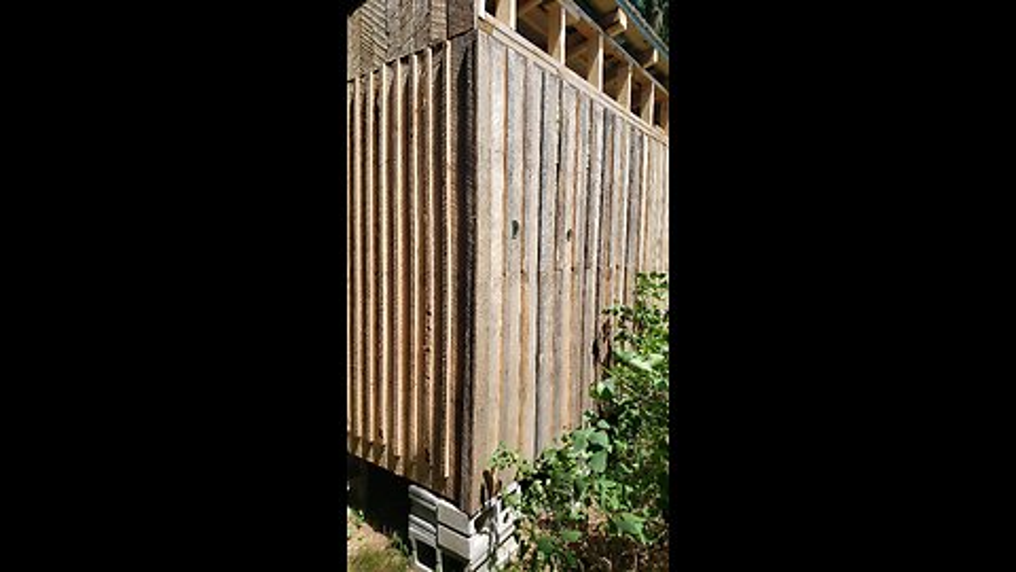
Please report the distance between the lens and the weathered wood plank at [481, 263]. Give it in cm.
Roughly 306.0 cm from the viewpoint.
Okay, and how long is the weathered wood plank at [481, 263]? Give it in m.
Roughly 2.400 m at its longest.
